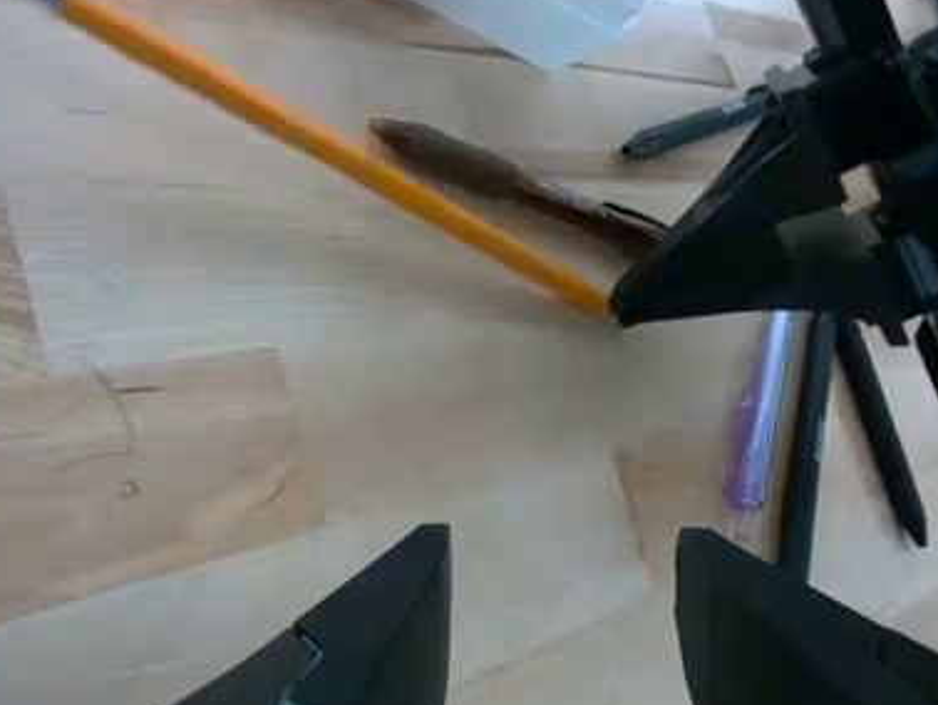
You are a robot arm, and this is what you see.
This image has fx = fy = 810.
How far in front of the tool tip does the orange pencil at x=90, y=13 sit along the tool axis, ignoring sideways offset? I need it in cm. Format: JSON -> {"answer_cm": 10.9}
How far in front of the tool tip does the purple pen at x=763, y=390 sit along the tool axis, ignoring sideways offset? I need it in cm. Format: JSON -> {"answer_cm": 18.1}
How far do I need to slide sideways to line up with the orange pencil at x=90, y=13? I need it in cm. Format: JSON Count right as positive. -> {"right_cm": -10.3}
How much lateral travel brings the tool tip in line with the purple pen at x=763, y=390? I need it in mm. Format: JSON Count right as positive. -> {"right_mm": 88}
